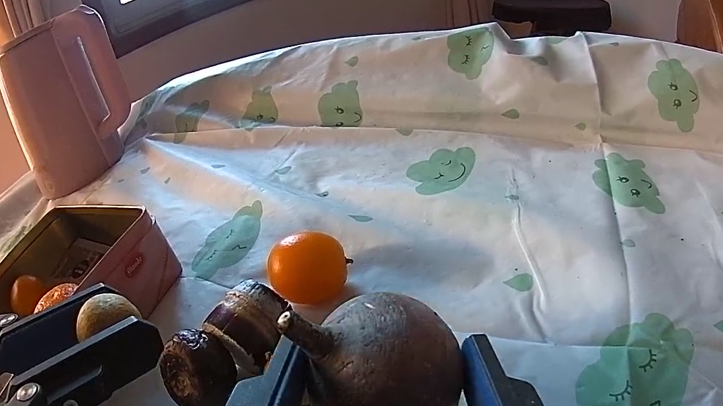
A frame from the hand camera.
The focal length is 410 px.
How wide is the round orange at x=307, y=263, for grasping purposes? Report lengths in millimeters. Roughly is fine. Return JSON.
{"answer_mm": 39}
Need the closer of the pink kettle at x=60, y=76 and the round orange at x=307, y=263 to the camera. Return JSON.
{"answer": "round orange"}
